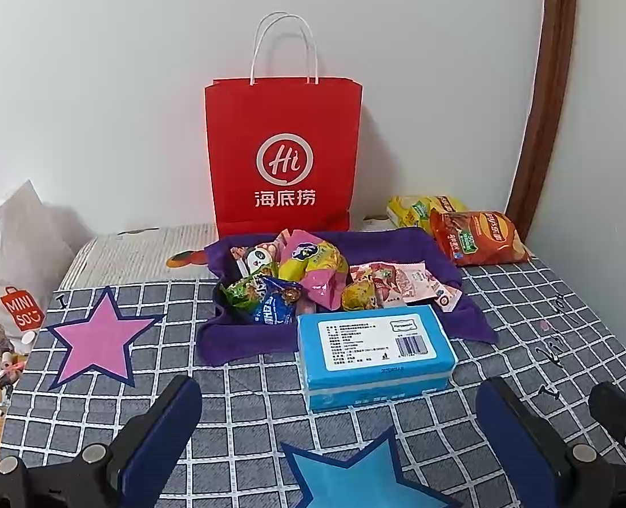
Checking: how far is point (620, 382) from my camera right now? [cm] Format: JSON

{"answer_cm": 33.2}

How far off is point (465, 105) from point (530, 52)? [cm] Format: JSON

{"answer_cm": 23.0}

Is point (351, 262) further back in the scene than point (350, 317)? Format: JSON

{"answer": true}

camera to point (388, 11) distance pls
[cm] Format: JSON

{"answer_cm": 51.1}

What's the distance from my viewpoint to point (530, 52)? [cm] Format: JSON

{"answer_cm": 58.1}

